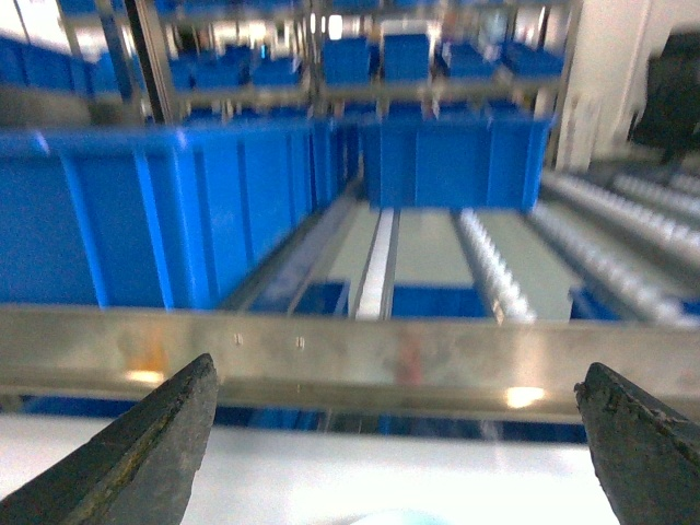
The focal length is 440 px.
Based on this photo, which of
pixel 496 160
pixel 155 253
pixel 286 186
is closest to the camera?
pixel 155 253

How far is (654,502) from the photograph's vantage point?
0.077 meters

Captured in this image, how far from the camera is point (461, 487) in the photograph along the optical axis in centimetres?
41.0

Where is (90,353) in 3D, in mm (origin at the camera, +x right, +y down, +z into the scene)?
(-252, 78, 402)

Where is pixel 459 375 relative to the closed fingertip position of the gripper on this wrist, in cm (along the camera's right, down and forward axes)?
(7.5, 6.6, 26.4)

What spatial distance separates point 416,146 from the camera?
0.789 meters

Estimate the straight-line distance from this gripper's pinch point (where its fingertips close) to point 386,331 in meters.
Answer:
0.259

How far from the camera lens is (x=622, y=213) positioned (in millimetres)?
717

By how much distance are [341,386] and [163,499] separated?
31.2cm

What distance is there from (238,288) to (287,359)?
111 millimetres

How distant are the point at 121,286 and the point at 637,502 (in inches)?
15.79

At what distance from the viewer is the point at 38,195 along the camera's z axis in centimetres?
35.1

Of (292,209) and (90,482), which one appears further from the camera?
(292,209)

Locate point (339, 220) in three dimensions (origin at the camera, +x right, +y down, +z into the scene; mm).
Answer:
(-33, -82, 706)

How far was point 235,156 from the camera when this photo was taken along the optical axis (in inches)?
17.87

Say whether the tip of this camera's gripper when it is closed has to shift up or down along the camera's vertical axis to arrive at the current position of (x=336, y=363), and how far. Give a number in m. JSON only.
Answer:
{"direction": "down", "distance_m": 0.058}

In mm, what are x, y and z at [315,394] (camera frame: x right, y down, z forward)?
(-39, 110, 386)

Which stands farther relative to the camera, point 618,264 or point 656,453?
point 618,264

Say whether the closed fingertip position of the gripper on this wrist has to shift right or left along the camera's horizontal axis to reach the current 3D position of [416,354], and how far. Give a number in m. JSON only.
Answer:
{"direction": "right", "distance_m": 0.038}

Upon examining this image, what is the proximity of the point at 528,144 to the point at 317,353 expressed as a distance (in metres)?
0.603

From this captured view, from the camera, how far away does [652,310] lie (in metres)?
0.421

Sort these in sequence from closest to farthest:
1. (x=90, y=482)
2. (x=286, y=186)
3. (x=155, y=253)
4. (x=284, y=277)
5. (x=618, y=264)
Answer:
(x=90, y=482), (x=155, y=253), (x=284, y=277), (x=618, y=264), (x=286, y=186)

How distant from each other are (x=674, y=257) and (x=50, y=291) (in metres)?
0.709

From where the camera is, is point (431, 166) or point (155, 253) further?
point (431, 166)

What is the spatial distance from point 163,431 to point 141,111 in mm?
1224

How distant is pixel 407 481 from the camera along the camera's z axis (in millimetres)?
418

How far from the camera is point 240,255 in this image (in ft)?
1.563
